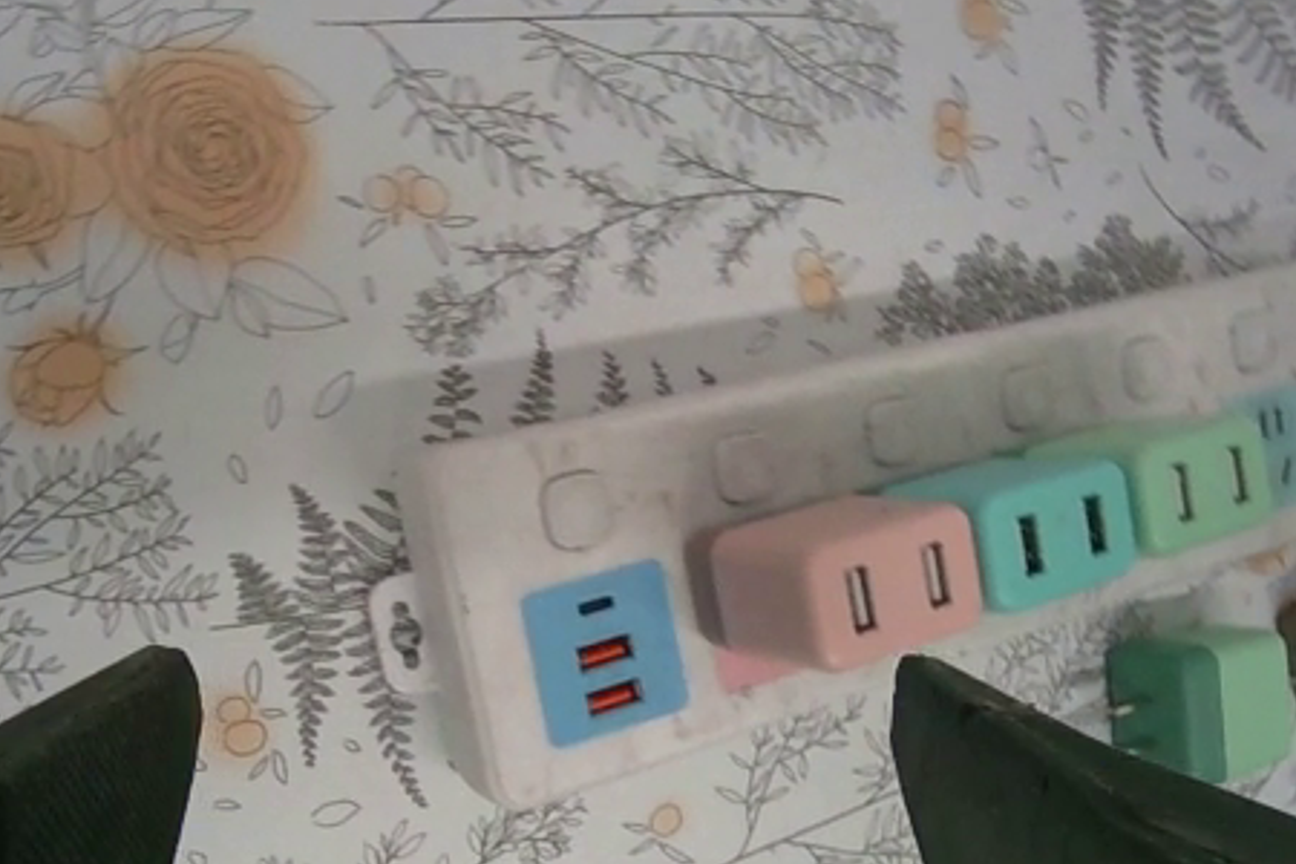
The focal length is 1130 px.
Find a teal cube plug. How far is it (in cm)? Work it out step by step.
Pixel: (1205, 704)
Opposite edges: (1113, 714), (1290, 696)
Size in the image = √((1290 − 1113)² + (714 − 696)²) = 178 px
Real size ≈ 5.2 cm
Depth = focal length × real size ÷ size in the image = 1130 × 5.2 ÷ 178 = 33.0 cm
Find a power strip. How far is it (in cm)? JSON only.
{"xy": [537, 508], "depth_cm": 23.4}
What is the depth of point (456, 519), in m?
0.23
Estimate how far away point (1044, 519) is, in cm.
22.5
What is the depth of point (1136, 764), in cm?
10.1
